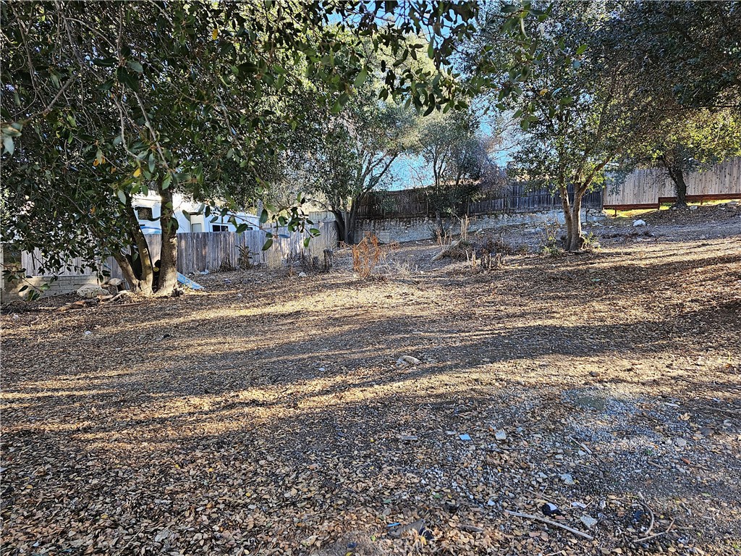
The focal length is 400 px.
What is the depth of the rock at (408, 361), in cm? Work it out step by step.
Edge pixels: (395, 362), (421, 361)
Actual size: about 24.8 cm
Size in the image = sqrt((421 - 395)^2 + (362 - 361)^2) = 26 px
Depth = focal length * actual size / size in the image = 400 * 24.8 / 26 = 381.5 cm
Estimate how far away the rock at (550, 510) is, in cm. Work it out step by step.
Edge pixels: (541, 511), (561, 511)
Actual size: about 9.2 cm
Size in the image = 561 - 541 = 20 px
Depth = focal length * actual size / size in the image = 400 * 9.2 / 20 = 184.0 cm
